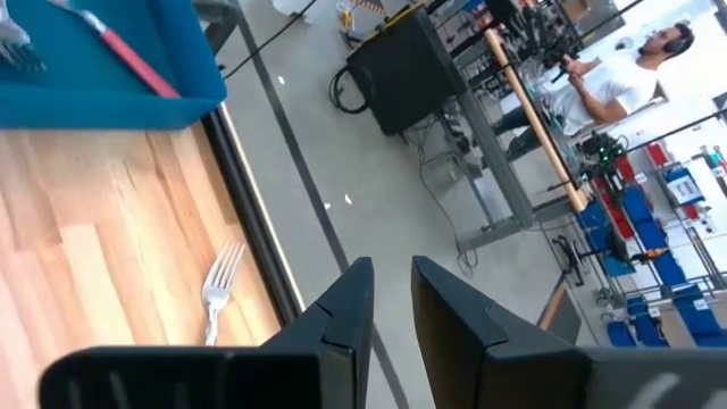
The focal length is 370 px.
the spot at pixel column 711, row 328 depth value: 4284 millimeters
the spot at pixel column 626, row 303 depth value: 4701 millimeters
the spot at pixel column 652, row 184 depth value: 4292 millimeters
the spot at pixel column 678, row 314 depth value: 4422 millimeters
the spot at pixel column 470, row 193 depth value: 3146 millimeters
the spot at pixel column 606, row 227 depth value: 4560 millimeters
